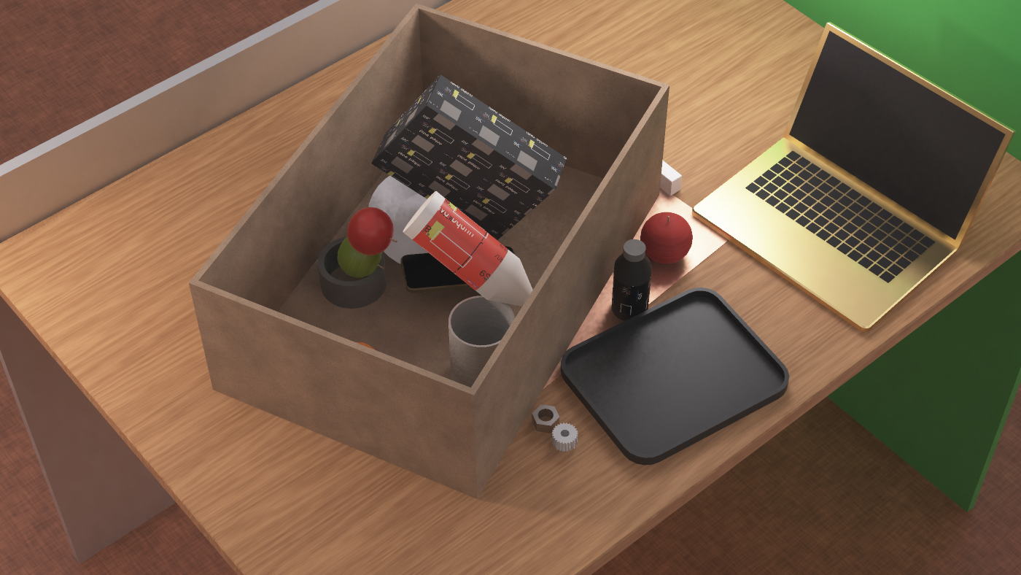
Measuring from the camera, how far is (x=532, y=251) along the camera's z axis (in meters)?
2.422

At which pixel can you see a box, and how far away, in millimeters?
(470, 157), 2269 millimeters

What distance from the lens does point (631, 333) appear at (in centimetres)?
232.2

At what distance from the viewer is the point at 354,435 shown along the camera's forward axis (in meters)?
2.176

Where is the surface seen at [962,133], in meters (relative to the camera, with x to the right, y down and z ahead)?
(0.634, -0.215, 2.354)

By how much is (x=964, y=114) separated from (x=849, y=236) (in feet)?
0.773

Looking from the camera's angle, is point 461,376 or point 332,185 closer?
point 461,376

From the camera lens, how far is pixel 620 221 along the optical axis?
2.338 metres

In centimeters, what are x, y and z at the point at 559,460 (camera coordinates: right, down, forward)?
(6.4, 22.5, 218.9)

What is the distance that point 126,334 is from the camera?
2.328 metres

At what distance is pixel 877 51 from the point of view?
2410mm

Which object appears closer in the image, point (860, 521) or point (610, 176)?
point (610, 176)

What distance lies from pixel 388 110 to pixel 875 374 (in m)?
1.165

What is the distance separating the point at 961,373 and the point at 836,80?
2.337ft

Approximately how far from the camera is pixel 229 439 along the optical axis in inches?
87.07

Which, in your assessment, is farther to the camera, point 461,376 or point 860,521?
point 860,521

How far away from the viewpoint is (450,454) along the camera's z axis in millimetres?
2102

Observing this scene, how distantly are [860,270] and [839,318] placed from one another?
0.287 feet
